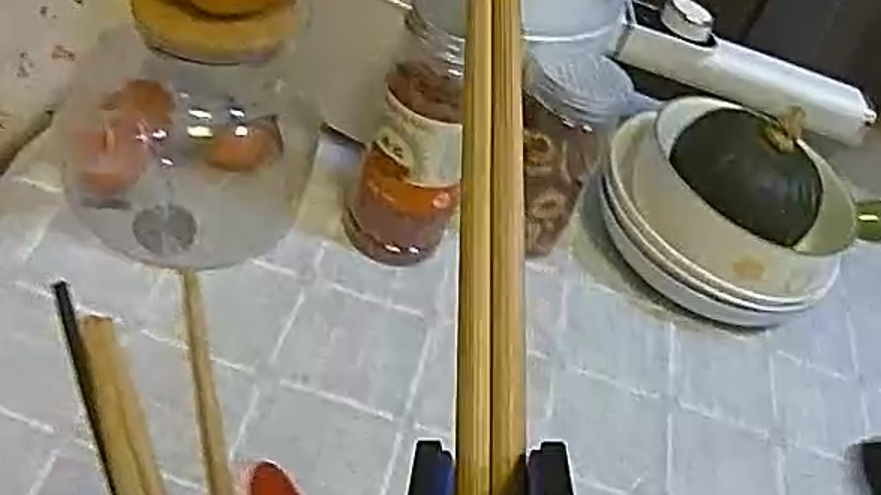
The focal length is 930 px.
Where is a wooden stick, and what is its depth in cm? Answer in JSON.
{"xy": [125, 482], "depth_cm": 18.5}
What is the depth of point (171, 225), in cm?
47.4
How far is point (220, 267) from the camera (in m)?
0.468
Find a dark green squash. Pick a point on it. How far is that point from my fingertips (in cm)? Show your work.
Where the fingertips would meet: pixel (493, 488), depth ≈ 13.1 cm
Dark green squash: pixel (749, 170), depth ≈ 52.3 cm
Forward = object depth − fingertip depth = 52.3 − 13.1 = 39.2 cm
Right of the fingertips ≈ 14.8 cm
Down from the fingertips ≈ -8.0 cm
Total distance = √(forward² + right² + down²) = √(39.2² + 14.8² + (-8.0)²) = 42.7 cm
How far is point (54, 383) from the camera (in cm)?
38.1
